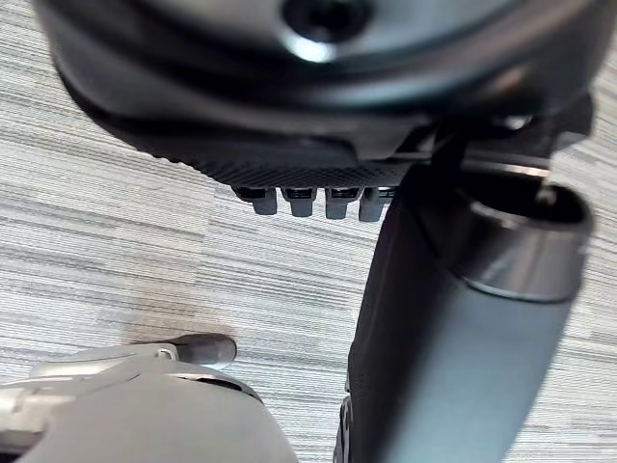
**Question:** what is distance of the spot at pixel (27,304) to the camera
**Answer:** ~45.3 cm

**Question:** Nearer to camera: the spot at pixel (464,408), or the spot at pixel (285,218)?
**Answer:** The spot at pixel (464,408)

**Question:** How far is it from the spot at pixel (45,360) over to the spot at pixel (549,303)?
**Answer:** ~64.8 cm

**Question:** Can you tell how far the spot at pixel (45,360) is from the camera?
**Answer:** ~45.1 cm

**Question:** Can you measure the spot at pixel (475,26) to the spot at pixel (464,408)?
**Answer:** ~5.2 cm

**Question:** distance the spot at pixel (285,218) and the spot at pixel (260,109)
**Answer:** ~54.3 cm

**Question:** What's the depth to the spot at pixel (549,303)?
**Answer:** ~3.8 cm

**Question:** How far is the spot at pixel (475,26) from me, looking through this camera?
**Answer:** ~3.4 cm

